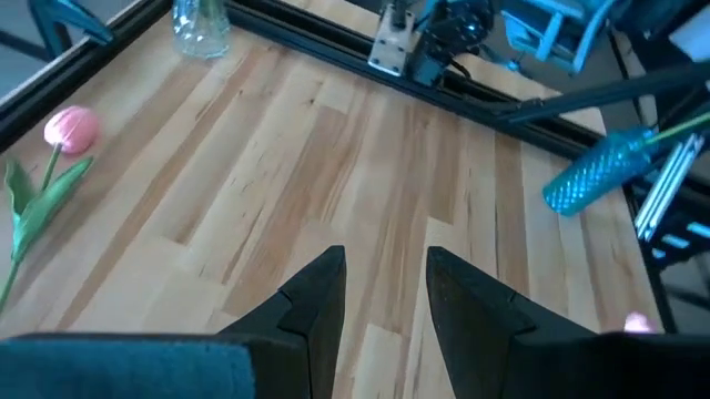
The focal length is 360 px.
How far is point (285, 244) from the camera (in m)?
0.353
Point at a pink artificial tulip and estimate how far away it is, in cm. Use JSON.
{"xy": [72, 128], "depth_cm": 32.7}
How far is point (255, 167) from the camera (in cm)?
39.1
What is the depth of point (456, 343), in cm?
8.1
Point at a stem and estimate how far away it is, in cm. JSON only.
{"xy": [58, 145], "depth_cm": 32.3}
